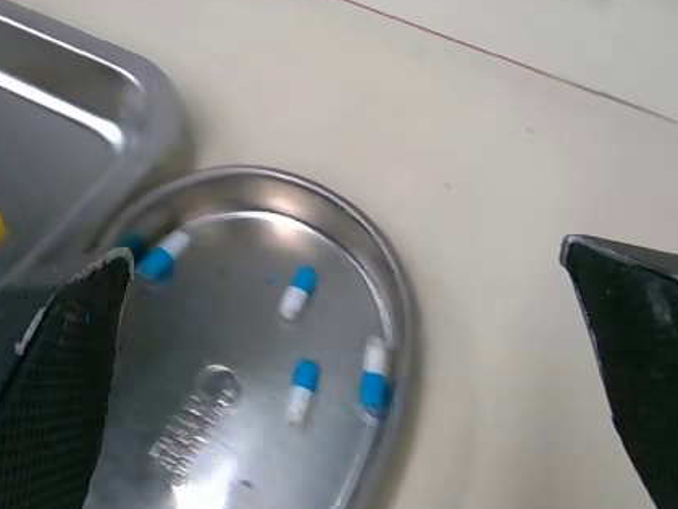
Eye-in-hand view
depth of the surface at (270, 67) 28 cm
Am I right that the surface at (396, 374) is closer to the camera than the surface at (313, 120), or not? Yes
Guess how far the surface at (312, 454) is from the lens. 19 cm
Give me the depth of the surface at (441, 424). 19 cm
Tell me how far it is between the surface at (312, 454) and the surface at (446, 120). 15 cm
Determine whether the surface at (446, 120) is positioned at a distance of less than 50 cm from the camera. Yes
what is distance of the surface at (518, 107) to the camera 28 cm
